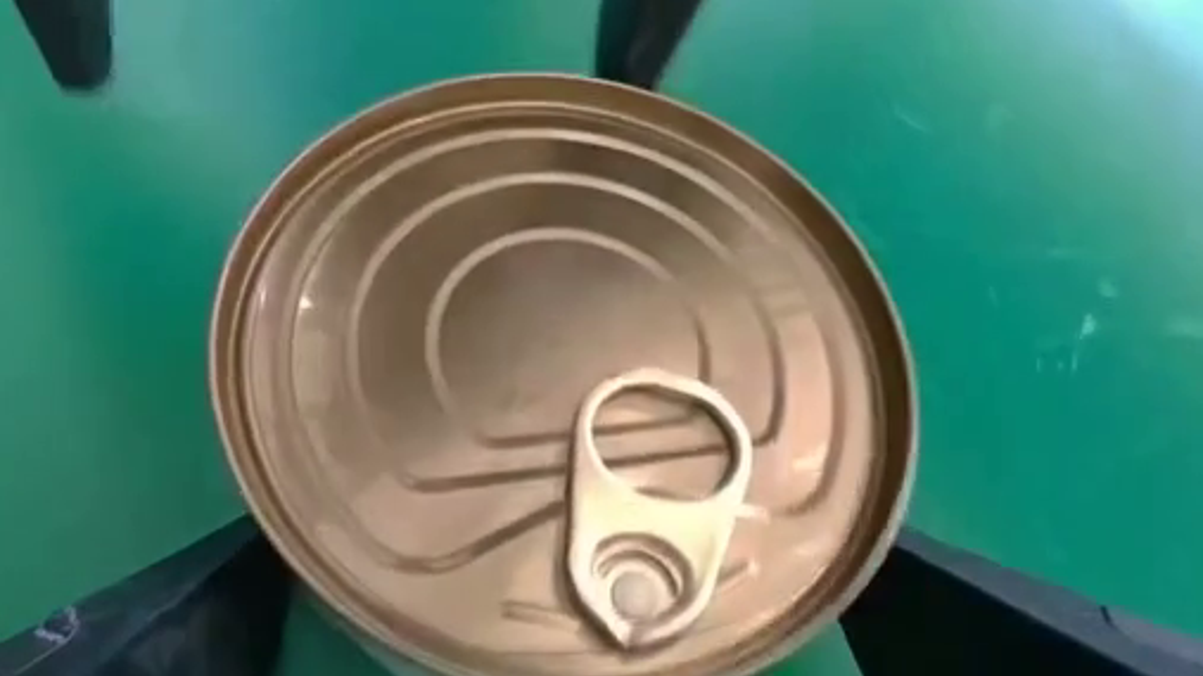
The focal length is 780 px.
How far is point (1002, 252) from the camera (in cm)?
15.0
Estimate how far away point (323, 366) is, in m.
0.086
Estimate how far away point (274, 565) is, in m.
0.098
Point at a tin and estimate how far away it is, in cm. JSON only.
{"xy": [568, 421], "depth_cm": 8.6}
